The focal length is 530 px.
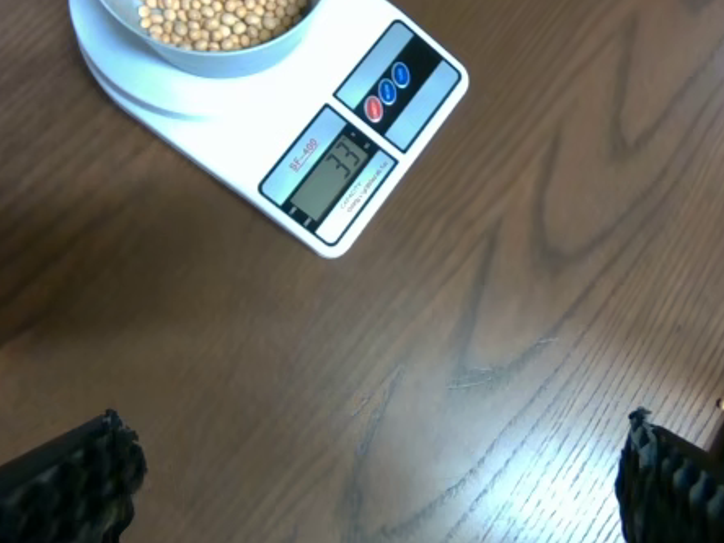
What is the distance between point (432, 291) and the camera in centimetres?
32.7

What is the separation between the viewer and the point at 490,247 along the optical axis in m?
0.335

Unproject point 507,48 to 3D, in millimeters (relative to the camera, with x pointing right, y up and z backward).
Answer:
(101, 154, -357)

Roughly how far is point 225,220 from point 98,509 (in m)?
0.242

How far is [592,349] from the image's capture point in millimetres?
333

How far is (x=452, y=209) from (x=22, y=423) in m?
0.273

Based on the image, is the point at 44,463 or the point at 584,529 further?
the point at 584,529

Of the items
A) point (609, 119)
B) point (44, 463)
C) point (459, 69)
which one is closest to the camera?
point (44, 463)

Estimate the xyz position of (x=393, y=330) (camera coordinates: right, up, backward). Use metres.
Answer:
(0.020, -0.035, -0.321)

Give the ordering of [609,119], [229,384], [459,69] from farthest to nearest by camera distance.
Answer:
1. [609,119]
2. [459,69]
3. [229,384]

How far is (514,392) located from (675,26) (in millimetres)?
295

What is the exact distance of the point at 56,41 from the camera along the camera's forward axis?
1.059 feet

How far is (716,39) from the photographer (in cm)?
37.9

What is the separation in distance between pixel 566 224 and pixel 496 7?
0.159m

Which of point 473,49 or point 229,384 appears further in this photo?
point 473,49

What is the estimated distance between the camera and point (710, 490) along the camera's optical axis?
7.4 centimetres

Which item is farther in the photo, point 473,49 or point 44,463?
point 473,49

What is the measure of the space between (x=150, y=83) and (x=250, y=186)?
74mm

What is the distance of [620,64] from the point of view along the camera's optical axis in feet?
1.201

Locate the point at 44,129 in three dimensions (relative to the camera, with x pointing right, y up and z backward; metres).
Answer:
(-0.185, 0.083, -0.315)

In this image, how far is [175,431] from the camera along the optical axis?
29.9 centimetres

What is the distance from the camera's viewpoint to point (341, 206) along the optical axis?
31.1cm

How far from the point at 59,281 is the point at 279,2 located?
197 millimetres
